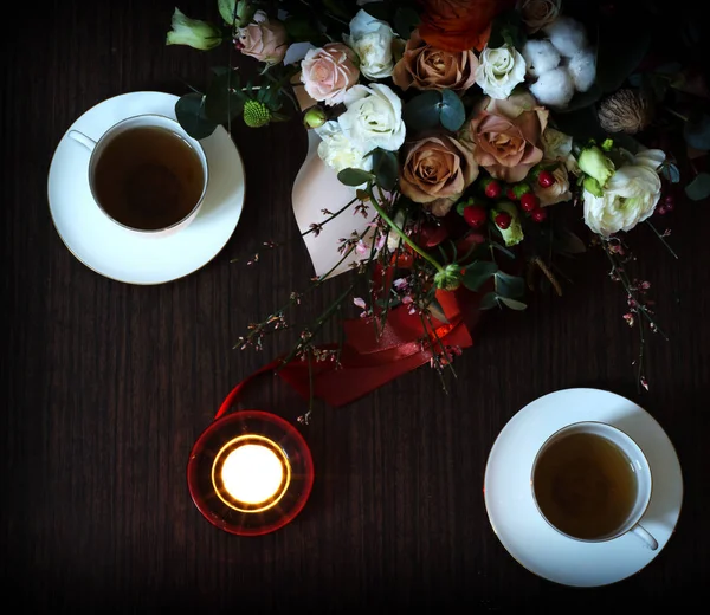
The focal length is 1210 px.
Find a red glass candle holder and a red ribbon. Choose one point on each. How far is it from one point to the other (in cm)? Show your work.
Red glass candle holder: at (258, 450), depth ≈ 87.9 cm
Red ribbon: at (376, 351), depth ≈ 87.6 cm
Difference in the image plane ≈ 11.2 cm
Depth difference = 87.9 − 87.6 = 0.3 cm
Straight-line distance = √(difference in the image plane² + depth difference²) = √(11.2² + 0.3²) = 11.2 cm
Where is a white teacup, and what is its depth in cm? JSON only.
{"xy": [147, 174], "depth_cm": 86.2}
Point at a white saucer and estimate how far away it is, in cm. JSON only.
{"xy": [126, 244], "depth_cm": 87.6}
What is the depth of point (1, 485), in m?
0.884
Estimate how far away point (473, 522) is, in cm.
89.2
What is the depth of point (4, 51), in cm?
89.7
